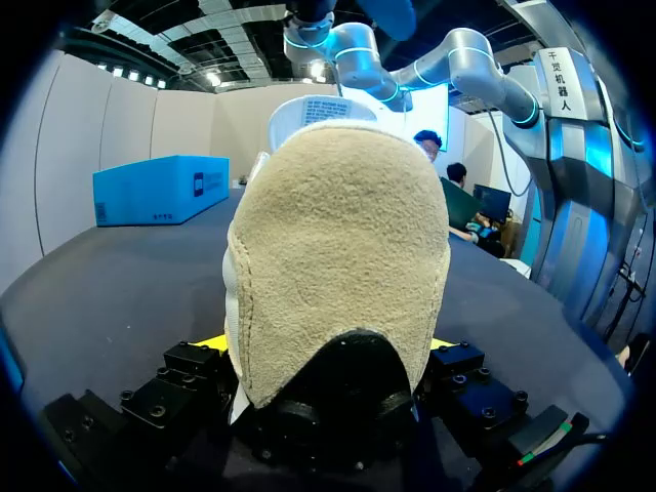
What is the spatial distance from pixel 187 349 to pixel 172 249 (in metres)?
0.257

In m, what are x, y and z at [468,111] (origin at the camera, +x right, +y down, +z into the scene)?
(2.697, -2.635, 2.771)

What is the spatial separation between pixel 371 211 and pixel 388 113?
2046mm

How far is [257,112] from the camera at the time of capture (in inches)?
81.78

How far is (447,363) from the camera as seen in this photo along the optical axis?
61 mm

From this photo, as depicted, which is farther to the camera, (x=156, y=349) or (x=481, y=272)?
(x=481, y=272)

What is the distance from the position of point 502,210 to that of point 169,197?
266.0cm

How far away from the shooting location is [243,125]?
83.71 inches

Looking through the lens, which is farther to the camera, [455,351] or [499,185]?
[499,185]

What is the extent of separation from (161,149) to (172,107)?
20.69 inches

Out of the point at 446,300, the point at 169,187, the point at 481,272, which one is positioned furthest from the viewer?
the point at 169,187

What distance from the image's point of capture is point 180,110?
1.704 m

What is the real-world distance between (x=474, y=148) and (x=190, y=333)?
302.2 centimetres

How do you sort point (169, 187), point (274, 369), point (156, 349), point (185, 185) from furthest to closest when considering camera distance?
point (185, 185) → point (169, 187) → point (156, 349) → point (274, 369)

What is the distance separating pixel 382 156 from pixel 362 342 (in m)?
0.048

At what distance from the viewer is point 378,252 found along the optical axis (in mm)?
54

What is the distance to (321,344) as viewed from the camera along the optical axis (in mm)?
52

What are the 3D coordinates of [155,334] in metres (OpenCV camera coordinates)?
(-0.127, 0.062, 0.116)

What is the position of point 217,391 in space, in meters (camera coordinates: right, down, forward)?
(-0.041, 0.054, 0.063)

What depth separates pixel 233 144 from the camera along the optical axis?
86.42 inches

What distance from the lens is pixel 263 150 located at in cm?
223.3

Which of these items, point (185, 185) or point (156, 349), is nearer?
point (156, 349)

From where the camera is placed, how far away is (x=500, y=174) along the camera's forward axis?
79.53 inches
